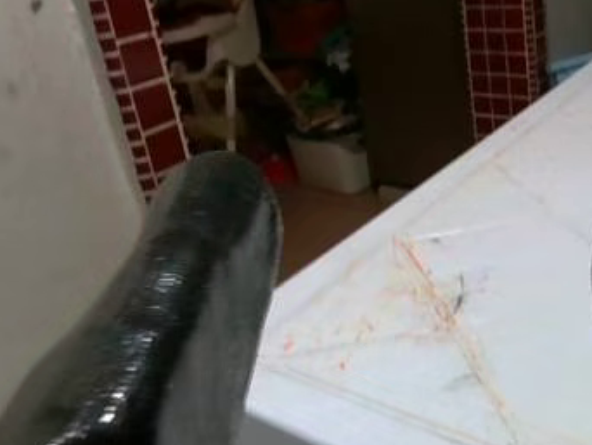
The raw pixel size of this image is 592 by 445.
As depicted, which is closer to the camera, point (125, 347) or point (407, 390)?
point (125, 347)

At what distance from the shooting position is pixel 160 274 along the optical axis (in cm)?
7.2

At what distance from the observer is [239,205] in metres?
0.086

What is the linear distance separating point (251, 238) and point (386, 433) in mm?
261

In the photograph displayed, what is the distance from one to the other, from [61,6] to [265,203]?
28.33 inches

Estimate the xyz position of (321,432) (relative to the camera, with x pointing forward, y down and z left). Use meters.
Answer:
(0.335, 0.097, -0.012)

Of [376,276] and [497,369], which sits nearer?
[497,369]

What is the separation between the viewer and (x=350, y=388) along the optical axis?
0.359 metres

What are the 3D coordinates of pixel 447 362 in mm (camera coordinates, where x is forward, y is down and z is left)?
(360, 72, -78)

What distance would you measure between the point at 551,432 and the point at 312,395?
0.390 feet

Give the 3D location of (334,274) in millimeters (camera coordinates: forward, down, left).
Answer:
(467, 34, -26)

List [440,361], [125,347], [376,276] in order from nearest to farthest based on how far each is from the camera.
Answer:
[125,347] < [440,361] < [376,276]

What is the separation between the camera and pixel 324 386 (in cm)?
36.5

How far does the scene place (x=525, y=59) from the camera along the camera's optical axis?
1.349 metres

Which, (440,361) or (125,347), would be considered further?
(440,361)

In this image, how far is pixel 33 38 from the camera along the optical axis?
72.7 centimetres

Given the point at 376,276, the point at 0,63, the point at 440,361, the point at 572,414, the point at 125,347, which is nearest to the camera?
the point at 125,347

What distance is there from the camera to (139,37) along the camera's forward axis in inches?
30.23

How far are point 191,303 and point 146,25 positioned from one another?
0.751m

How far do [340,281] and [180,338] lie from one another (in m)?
0.392

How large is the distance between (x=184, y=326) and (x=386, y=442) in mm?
273

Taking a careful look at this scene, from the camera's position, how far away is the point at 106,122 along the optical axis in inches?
31.03

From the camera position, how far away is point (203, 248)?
0.076 metres
